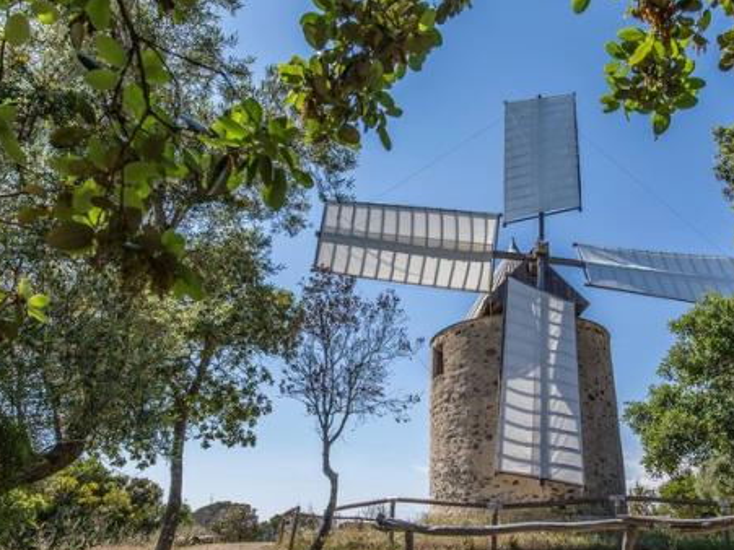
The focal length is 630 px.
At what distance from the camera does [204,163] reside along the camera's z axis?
1155 millimetres

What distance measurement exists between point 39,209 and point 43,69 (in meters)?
6.01

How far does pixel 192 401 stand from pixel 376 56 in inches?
282

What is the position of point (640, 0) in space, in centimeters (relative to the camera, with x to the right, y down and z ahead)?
(94, -94, 219)

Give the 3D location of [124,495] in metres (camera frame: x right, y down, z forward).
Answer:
(-5.47, 5.01, 14.41)

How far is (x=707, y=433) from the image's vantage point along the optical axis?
6715mm

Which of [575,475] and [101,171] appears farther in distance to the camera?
[575,475]

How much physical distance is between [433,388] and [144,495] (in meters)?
7.96

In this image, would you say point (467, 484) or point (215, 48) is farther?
point (467, 484)

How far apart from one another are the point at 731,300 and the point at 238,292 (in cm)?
619

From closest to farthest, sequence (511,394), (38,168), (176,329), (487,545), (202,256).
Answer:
(38,168), (176,329), (202,256), (487,545), (511,394)

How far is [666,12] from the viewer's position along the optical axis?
2108 mm

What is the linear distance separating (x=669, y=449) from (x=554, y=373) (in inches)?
283

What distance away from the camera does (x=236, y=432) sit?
912 centimetres

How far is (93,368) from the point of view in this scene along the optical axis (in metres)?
5.45

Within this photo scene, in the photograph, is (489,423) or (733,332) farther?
(489,423)

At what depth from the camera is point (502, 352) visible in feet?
47.6

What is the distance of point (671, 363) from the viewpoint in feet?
24.2

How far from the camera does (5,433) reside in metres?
4.21

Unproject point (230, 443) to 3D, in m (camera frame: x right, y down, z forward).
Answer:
(-1.94, 2.42, 9.09)

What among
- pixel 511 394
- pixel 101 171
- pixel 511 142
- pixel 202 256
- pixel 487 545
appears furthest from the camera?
pixel 511 142

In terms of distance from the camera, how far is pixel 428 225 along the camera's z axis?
17.7 metres

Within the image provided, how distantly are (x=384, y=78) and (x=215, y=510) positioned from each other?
749 inches
